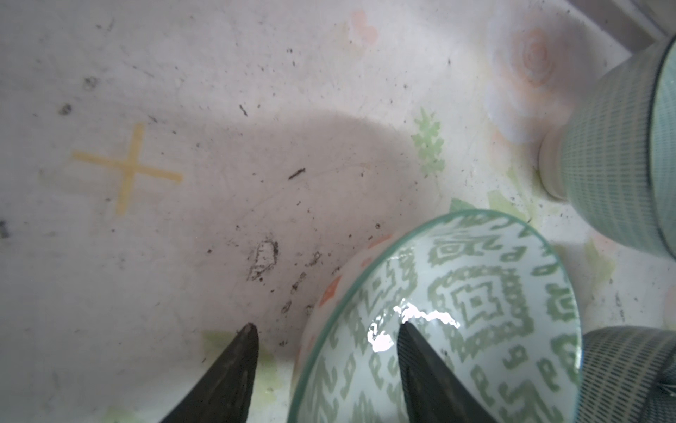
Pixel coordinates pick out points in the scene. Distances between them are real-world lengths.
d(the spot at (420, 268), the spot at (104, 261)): 13 centimetres
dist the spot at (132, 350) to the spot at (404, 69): 17 centimetres
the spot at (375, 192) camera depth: 12 centimetres
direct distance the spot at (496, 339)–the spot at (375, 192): 9 centimetres
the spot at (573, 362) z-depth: 9 centimetres
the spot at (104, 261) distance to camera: 9 centimetres
